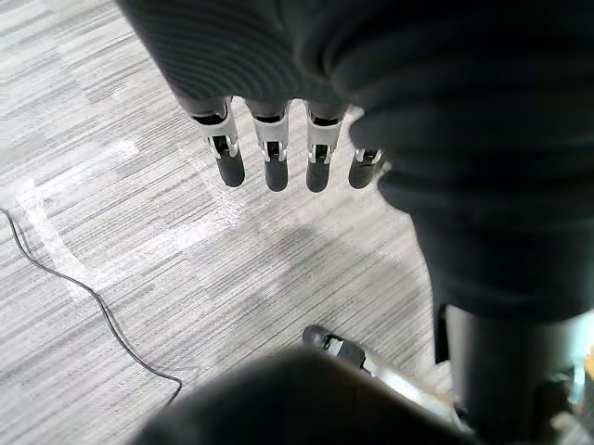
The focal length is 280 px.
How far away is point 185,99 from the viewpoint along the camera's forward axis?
0.081 meters

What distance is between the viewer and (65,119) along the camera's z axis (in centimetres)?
69.2

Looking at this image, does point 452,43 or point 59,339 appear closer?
point 452,43

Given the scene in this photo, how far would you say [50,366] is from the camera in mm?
531

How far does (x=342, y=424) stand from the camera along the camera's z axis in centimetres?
10.7

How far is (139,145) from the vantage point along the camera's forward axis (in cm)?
67.3

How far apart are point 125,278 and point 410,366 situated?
1.996ft

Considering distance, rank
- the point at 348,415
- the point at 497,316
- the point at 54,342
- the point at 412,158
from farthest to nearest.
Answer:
the point at 54,342 > the point at 348,415 > the point at 497,316 > the point at 412,158

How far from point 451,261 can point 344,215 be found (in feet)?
1.774

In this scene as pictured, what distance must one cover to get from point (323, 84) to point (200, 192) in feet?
2.052

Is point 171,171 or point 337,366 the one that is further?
point 171,171

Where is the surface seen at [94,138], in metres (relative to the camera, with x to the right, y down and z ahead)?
(-0.512, -0.227, 0.677)

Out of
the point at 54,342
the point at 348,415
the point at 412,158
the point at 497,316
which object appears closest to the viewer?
the point at 412,158

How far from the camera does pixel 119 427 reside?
19.61 inches

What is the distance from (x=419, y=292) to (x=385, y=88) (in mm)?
573

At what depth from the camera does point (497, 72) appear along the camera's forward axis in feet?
0.198

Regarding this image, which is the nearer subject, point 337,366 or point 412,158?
point 412,158

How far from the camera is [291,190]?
0.636m

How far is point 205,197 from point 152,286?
0.725 ft

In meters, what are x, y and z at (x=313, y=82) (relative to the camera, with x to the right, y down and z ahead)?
(0.002, -0.034, 0.063)

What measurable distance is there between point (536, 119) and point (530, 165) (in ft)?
0.034

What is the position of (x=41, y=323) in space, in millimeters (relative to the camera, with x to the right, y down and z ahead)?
(-530, 187, 555)

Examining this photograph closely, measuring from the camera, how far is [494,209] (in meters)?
0.070
